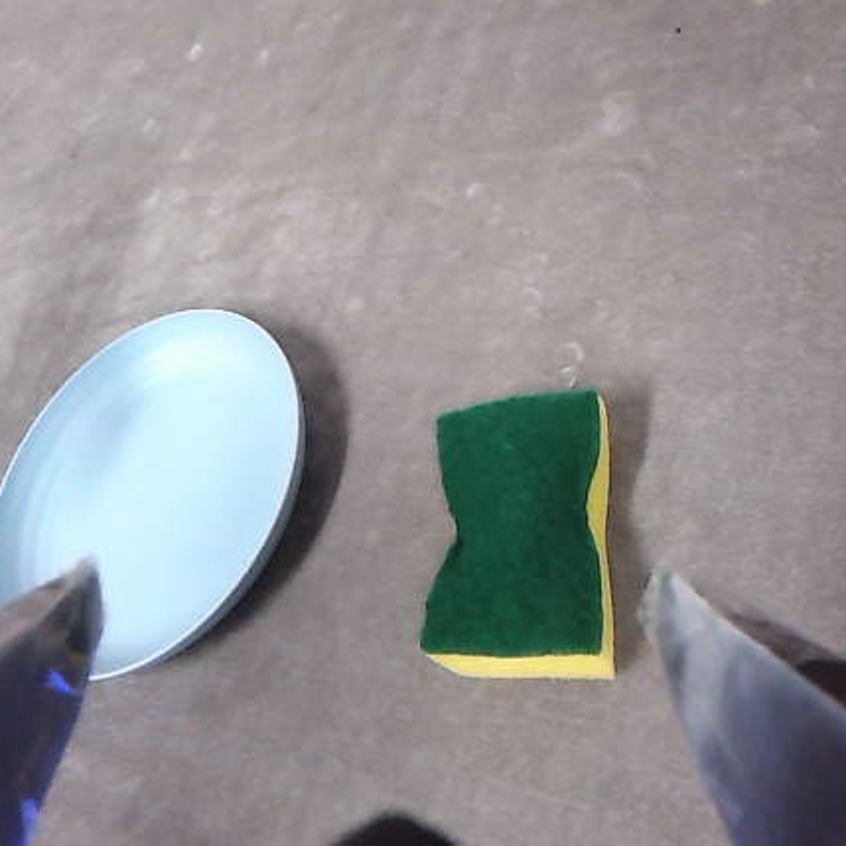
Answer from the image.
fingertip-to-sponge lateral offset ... 4.9 cm to the right
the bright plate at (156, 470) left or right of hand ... left
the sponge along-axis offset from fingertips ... 15.0 cm
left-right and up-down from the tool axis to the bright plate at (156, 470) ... 11.9 cm to the left, then 12.6 cm down
